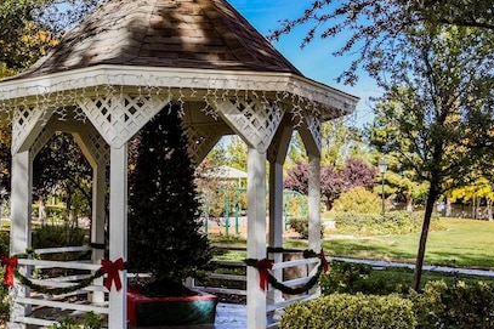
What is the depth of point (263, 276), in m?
6.74
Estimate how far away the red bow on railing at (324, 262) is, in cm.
814.1
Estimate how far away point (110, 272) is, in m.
6.42
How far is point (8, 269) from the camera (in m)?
7.30
